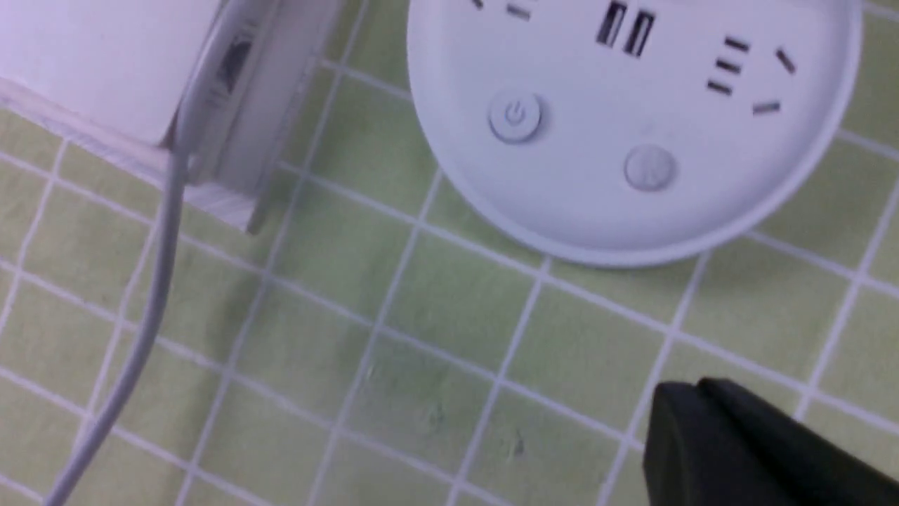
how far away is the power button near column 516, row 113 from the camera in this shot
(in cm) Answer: 19 centimetres.
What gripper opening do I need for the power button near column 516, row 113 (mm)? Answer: 15 millimetres.
